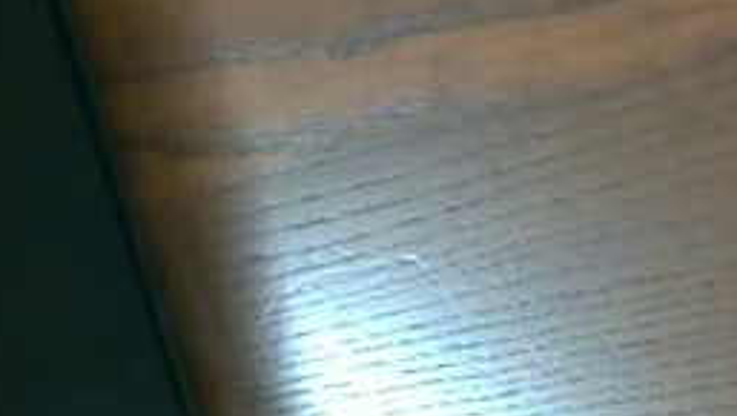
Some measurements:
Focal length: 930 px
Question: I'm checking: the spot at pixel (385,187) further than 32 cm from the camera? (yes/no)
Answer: No

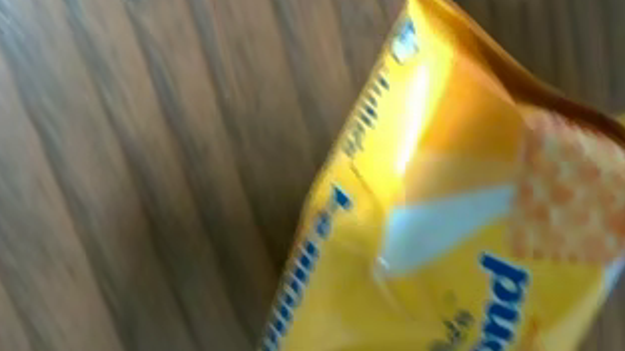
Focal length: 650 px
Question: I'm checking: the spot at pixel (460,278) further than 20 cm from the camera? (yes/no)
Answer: No

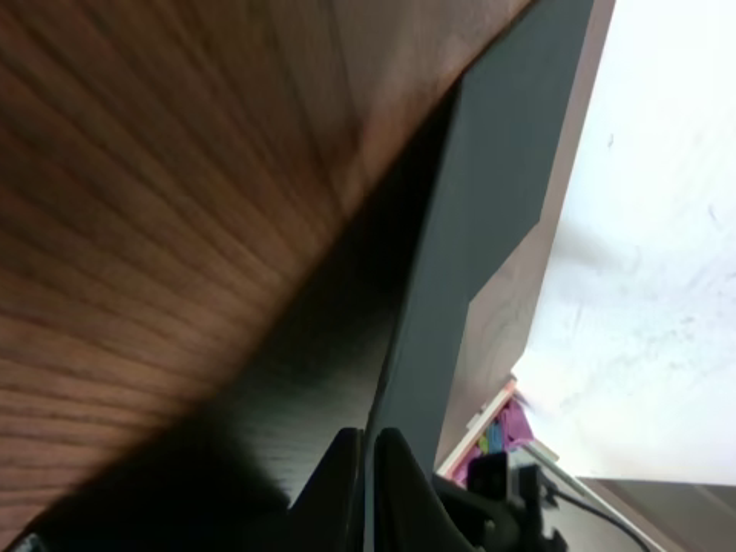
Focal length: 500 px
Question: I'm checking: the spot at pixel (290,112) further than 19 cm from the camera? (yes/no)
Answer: No

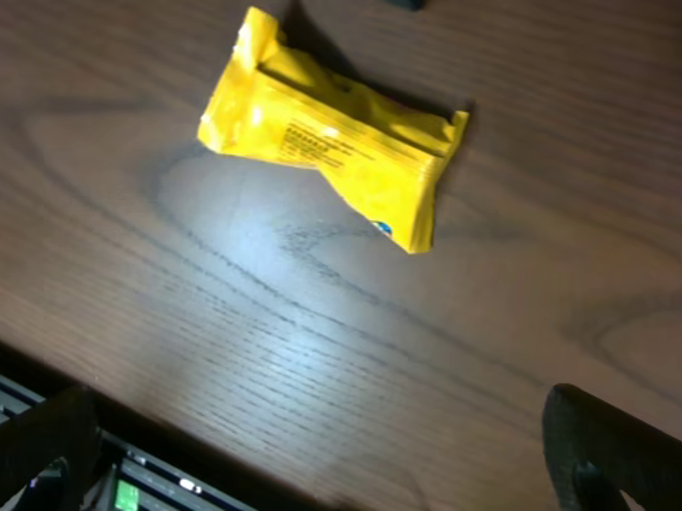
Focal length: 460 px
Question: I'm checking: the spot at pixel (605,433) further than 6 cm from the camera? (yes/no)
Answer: Yes

